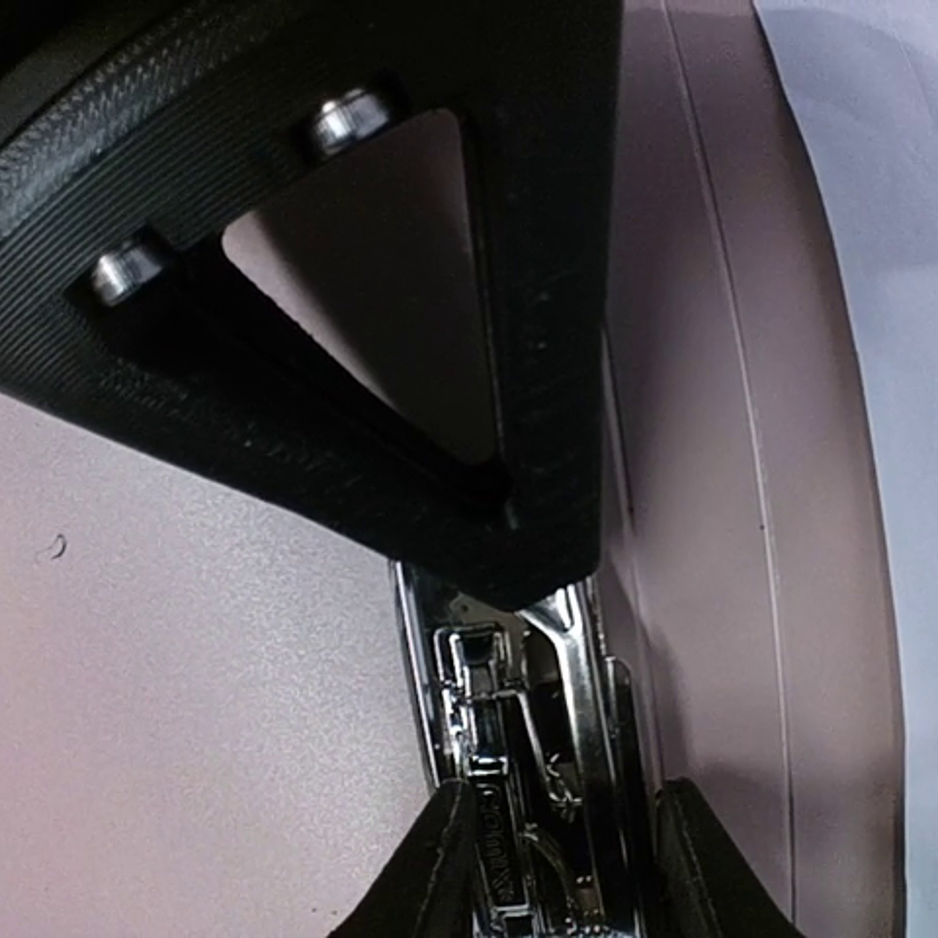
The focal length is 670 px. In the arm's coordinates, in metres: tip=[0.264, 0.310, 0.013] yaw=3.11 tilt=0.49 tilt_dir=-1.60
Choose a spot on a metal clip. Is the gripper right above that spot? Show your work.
Metal clip: at (520, 692)
Where the gripper would land: (569, 810)
Gap right in the picture ~ -0.007 m
Gap up in the picture ~ 0.020 m
Picture right, in the arm's axes = (cos(yaw), sin(yaw)) = (cos(3.11), sin(3.11)) = (-1.000, 0.032)
Picture up, in the arm's axes = (-sin(yaw), cos(yaw)) = (-0.032, -1.000)
Move = gap right * picture right + gap up * picture up = -0.007 * (-1.000, 0.032) + 0.020 * (-0.032, -1.000) = (0.006, -0.020) m
Target = tip + move = (0.264, 0.310) + (0.006, -0.020) = (0.270, 0.290) m
Length of the move = sqrt(0.006**2 + (-0.020)**2) = 0.021 m
Lined up (within 0.02 m)? 0.021 >= 0.02, so no
